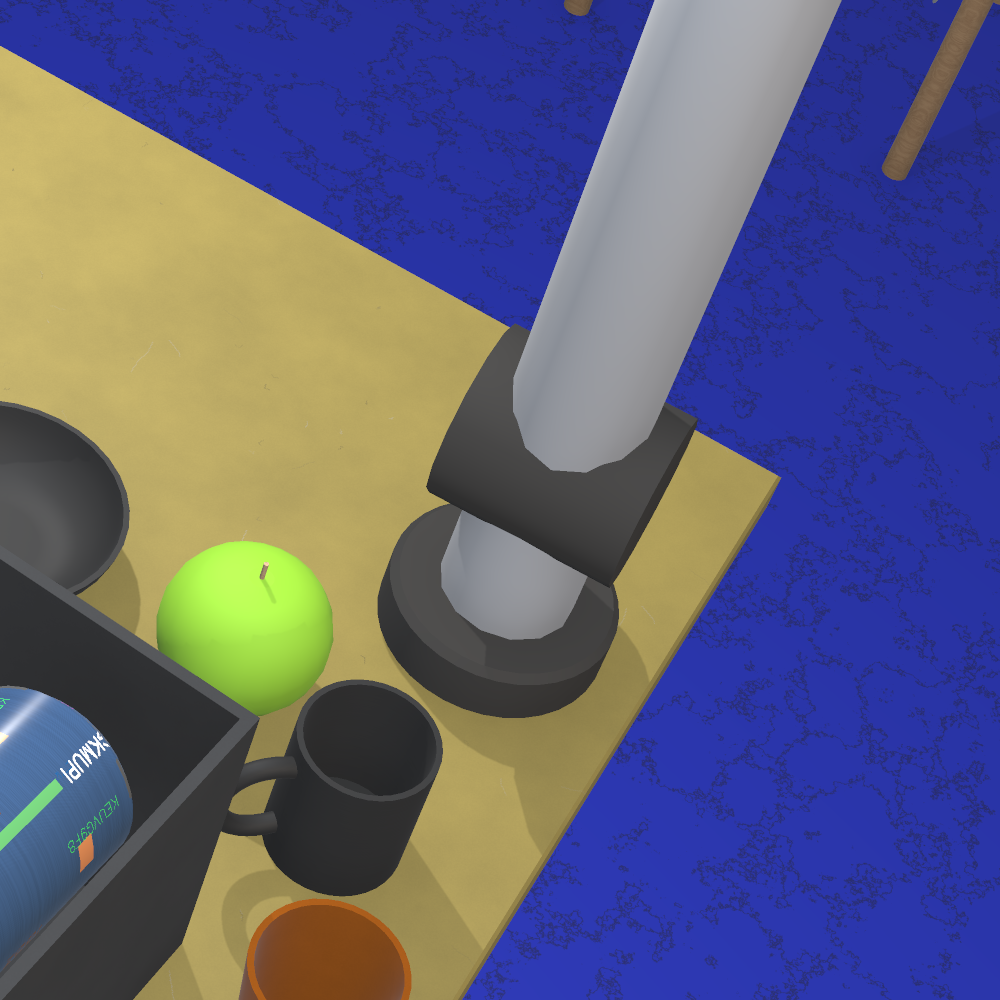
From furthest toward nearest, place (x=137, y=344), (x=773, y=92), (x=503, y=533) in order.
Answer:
(x=137, y=344) → (x=503, y=533) → (x=773, y=92)

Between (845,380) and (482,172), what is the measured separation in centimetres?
41.4

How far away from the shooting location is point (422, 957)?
1366mm

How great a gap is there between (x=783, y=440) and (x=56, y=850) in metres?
1.700

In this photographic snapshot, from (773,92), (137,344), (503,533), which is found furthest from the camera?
(137,344)

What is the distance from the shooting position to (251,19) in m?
3.005

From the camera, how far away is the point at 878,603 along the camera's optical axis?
2699 mm

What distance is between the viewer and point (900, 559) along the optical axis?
2744mm

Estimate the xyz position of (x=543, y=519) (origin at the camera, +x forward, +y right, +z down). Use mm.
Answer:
(1381, 20, 9)

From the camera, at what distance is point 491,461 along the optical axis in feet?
4.514

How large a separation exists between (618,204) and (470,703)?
317 mm

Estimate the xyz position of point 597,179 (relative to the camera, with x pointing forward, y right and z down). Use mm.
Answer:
(1258, 41, -136)

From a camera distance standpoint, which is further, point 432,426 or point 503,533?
point 432,426

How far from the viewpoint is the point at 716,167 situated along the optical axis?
1.212m

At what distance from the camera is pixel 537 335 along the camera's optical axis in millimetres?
1339

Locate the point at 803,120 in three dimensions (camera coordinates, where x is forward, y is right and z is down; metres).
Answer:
(3.139, 0.320, -0.401)

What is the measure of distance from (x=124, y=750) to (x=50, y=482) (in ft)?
0.829

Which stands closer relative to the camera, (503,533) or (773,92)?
(773,92)

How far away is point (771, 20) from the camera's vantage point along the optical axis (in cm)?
114.8

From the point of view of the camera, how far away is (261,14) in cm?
301.4

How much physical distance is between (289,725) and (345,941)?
0.198 metres

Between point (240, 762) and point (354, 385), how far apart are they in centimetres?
40.6

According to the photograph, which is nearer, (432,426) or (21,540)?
(21,540)
